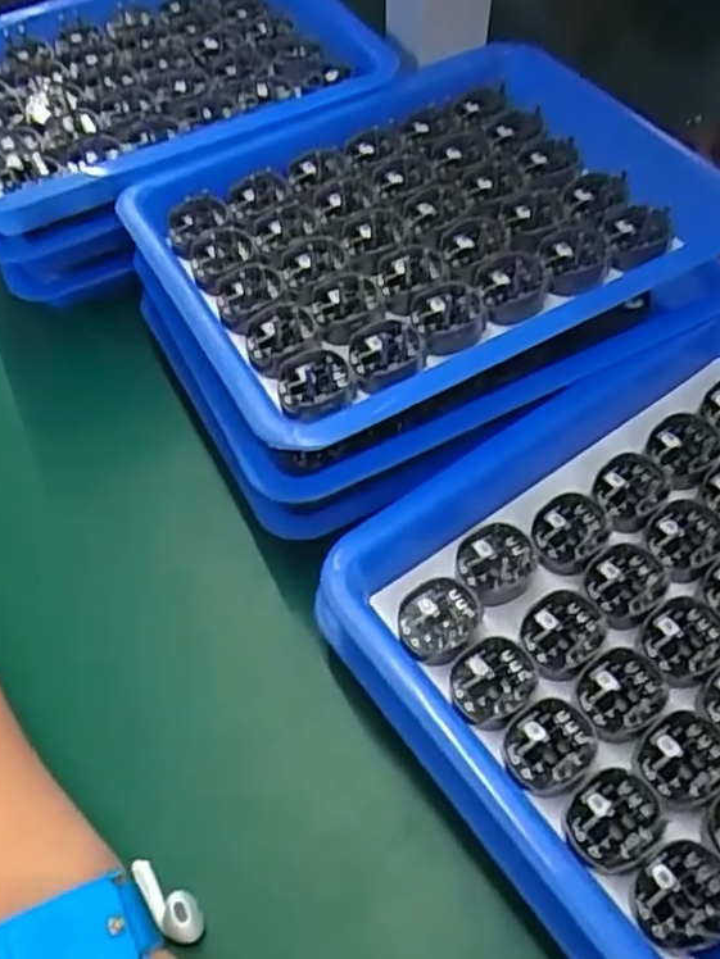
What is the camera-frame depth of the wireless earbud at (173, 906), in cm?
26.6
